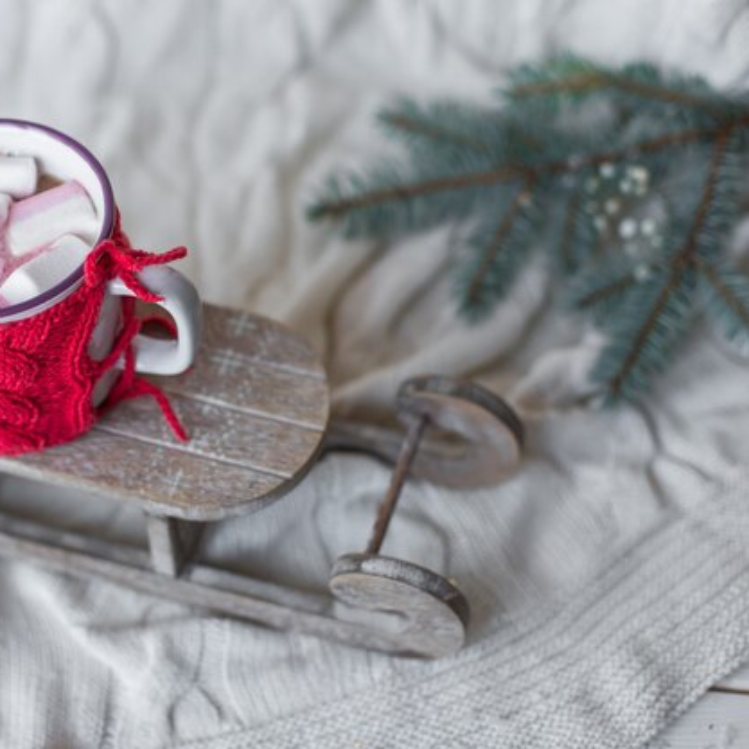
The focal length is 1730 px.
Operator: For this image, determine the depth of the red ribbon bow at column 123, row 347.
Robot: Around 0.545 metres.
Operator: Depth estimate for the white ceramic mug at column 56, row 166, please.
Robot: Around 0.550 metres.
